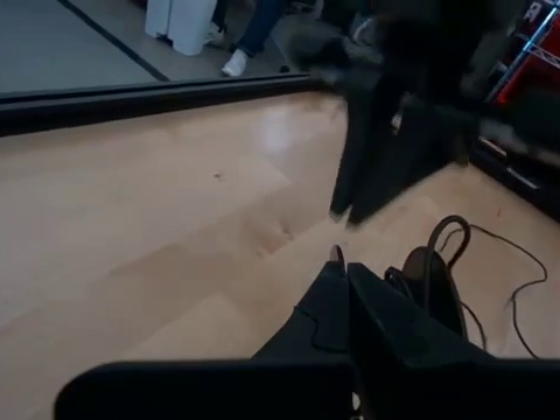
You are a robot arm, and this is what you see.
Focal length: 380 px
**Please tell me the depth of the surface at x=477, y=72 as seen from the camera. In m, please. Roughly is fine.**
0.19 m

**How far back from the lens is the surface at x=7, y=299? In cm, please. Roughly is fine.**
18 cm

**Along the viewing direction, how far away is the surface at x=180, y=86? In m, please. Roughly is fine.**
0.36 m

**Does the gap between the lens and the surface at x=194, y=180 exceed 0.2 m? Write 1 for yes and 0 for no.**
1

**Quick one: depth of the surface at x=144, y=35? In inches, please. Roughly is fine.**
99 in

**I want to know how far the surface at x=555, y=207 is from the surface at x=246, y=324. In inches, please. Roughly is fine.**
20 in

